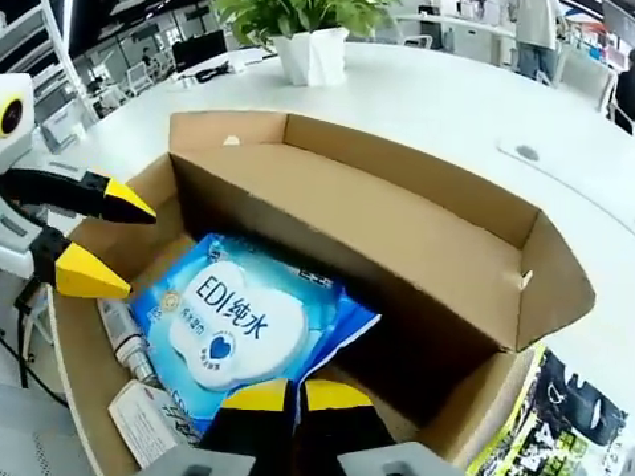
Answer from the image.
Based on this photo, what's the distance between the surface at column 259, row 159 and the soft blue wipes pack at column 227, row 322?
=> Roughly 148 mm
Based on this photo, what's the distance between the open brown cardboard shoe box at column 401, row 235 and the flat white packet at column 142, row 420?
=> Roughly 169 mm
Based on this photo, what's the distance between the surface at column 289, row 268 and the white tube at column 122, row 334?
=> Roughly 148 mm
Based on this photo, what's the distance between the surface at column 123, row 81 and the surface at column 196, row 162?
=> Roughly 6264 mm
Based on this photo, what's the distance between the surface at column 439, row 206 and the surface at column 301, row 332?
=> Roughly 171 mm
Camera-to-surface at column 344, row 150 range?
=> Roughly 288 mm
